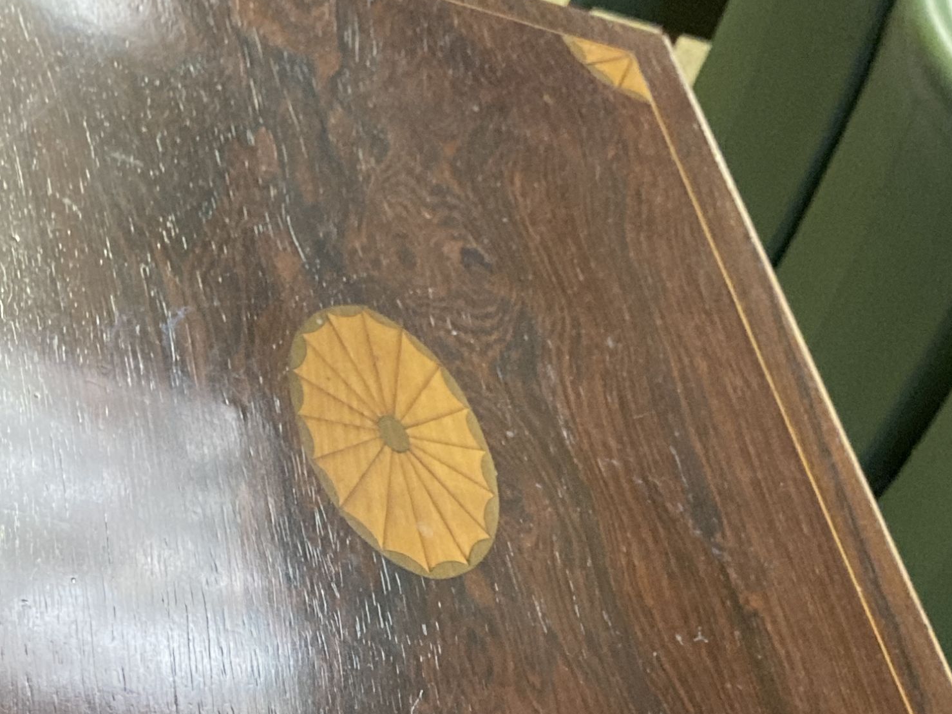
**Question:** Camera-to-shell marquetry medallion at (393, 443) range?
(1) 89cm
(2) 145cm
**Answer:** 1

